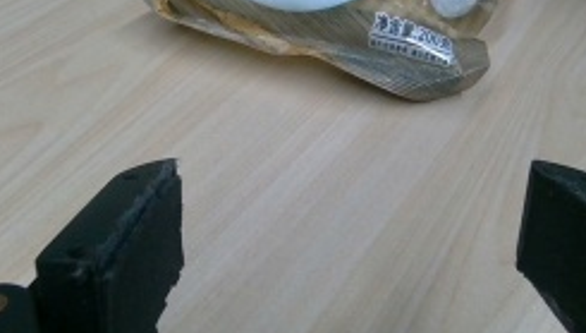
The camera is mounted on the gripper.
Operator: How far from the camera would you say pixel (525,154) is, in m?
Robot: Pixel (525,154) has a depth from the camera of 0.197 metres.
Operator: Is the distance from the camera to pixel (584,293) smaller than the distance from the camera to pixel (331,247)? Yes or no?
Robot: Yes
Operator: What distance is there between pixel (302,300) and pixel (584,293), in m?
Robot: distance from pixel (302,300) to pixel (584,293) is roughly 0.096 metres
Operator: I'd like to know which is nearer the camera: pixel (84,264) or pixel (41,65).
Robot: Out of pixel (84,264) and pixel (41,65), closest to the camera is pixel (84,264).
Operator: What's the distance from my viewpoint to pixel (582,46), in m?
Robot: The z-distance from the camera to pixel (582,46) is 0.235 metres.
